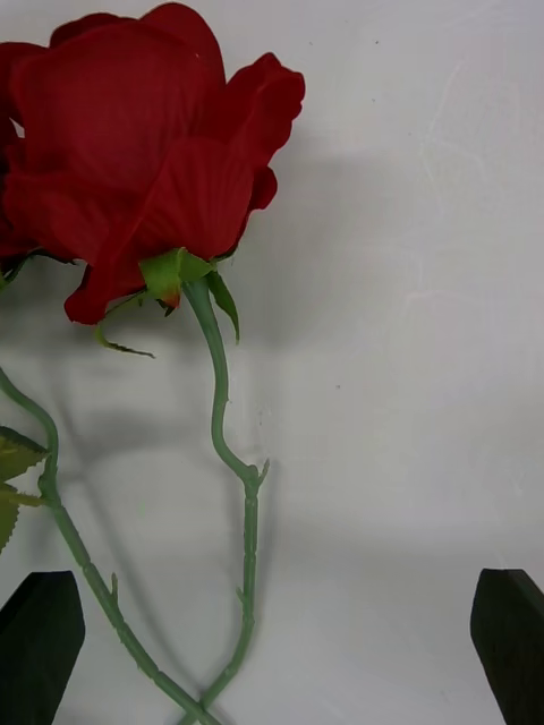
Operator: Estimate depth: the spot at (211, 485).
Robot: 18.7 centimetres.
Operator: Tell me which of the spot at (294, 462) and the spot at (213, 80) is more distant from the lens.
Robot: The spot at (294, 462).
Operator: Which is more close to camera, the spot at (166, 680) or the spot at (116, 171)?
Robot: The spot at (116, 171).
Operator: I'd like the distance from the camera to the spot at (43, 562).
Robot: 20.6 centimetres.
